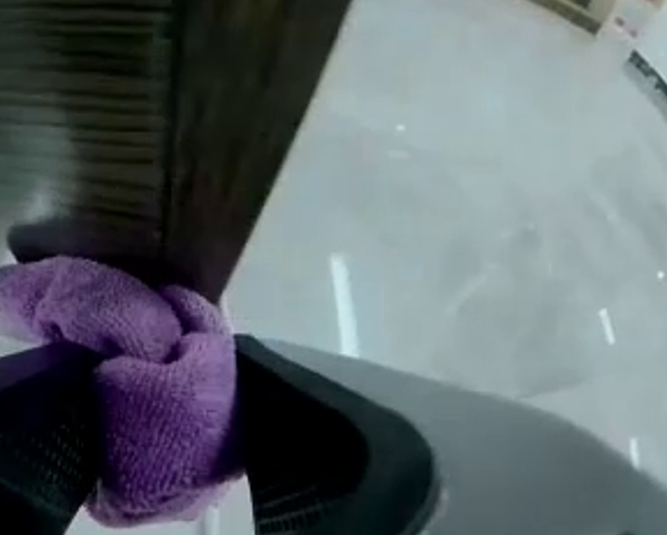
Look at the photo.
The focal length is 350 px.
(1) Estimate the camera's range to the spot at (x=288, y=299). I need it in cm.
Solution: Estimated at 39.7 cm.
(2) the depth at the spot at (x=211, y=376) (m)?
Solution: Maybe 0.095 m.
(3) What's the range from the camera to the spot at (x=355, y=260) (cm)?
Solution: I'd say 46.0 cm.
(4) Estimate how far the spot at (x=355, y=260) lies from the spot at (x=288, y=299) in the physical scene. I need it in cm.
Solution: Looks like 10.6 cm.
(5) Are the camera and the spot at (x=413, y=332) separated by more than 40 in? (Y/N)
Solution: N
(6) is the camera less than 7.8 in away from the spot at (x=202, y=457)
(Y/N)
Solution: Y
